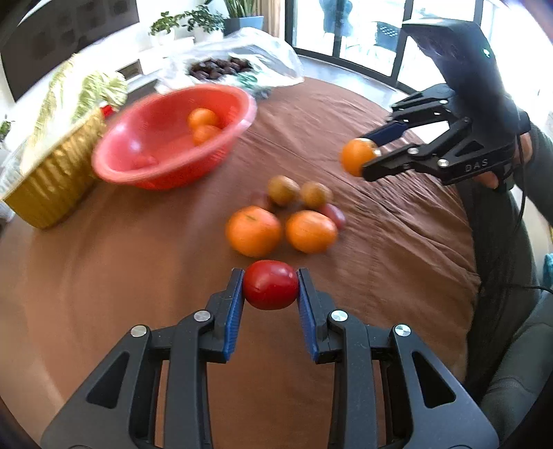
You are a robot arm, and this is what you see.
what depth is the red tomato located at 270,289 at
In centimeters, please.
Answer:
10.1
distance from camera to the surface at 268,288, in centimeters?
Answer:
10.1
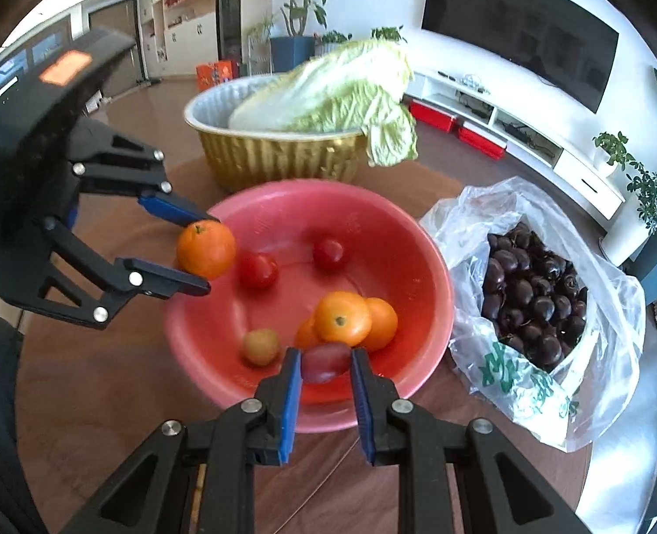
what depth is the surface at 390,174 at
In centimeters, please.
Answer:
35.2
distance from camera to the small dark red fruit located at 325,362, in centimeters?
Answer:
11.5
